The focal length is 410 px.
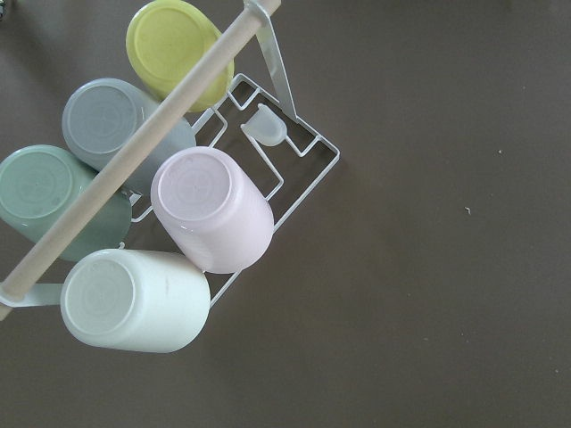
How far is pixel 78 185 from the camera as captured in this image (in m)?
0.261

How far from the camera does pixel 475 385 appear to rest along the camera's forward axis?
362 mm

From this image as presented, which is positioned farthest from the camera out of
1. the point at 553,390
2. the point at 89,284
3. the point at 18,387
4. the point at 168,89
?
the point at 18,387

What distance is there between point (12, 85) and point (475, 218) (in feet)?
1.638

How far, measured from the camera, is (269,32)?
26.0cm

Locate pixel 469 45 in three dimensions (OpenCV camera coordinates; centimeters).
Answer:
(18.0, -16.7, 40.5)

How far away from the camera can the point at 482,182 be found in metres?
0.385

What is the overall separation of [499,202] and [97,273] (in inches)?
13.35

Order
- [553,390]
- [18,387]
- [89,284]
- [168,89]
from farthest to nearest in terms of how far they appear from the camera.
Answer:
[18,387], [553,390], [168,89], [89,284]

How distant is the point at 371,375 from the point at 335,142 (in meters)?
0.220

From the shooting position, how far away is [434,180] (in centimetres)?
39.0

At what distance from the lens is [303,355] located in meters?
0.381

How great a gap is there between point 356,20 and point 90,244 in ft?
1.077

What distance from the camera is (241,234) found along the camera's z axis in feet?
0.869

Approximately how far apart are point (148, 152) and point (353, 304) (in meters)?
0.231

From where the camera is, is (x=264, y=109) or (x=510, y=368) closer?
(x=264, y=109)

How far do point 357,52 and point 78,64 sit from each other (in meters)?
0.296

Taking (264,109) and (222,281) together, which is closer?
(264,109)

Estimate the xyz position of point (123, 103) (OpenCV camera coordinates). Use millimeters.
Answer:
(-101, -70, 258)

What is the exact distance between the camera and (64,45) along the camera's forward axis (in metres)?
0.451

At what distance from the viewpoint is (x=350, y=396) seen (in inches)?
14.63

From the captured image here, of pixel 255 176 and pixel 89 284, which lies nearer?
pixel 89 284

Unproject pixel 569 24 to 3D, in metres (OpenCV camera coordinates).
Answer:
(0.274, -0.186, 0.397)
